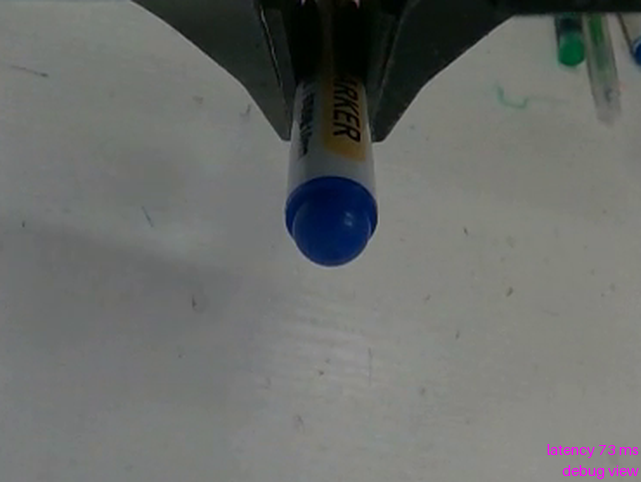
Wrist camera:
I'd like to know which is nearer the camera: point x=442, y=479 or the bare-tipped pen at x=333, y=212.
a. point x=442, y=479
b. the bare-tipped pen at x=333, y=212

b

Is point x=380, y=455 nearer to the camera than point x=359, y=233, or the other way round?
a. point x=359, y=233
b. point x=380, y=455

a

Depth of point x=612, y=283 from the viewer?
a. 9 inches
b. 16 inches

a

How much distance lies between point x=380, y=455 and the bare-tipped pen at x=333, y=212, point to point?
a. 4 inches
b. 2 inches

a

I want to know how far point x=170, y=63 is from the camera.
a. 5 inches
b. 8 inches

b

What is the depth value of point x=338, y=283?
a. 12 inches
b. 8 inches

b

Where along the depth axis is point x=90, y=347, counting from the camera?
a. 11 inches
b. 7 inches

b

